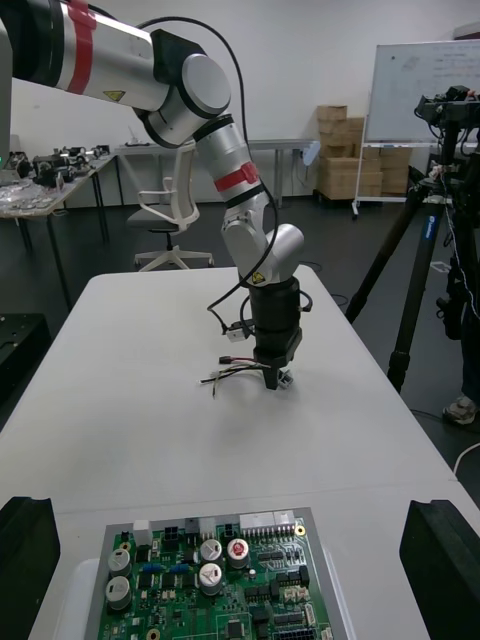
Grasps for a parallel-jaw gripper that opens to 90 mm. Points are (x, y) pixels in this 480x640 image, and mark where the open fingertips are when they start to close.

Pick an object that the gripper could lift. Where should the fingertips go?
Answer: [[201, 533], [222, 613]]

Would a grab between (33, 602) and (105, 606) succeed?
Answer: No

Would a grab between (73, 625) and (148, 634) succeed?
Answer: No

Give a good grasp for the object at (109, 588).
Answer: [[86, 595], [154, 601]]

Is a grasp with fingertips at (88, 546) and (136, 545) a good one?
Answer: No

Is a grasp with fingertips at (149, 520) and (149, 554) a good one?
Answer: Yes

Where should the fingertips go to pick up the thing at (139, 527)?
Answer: [[119, 540], [167, 537]]

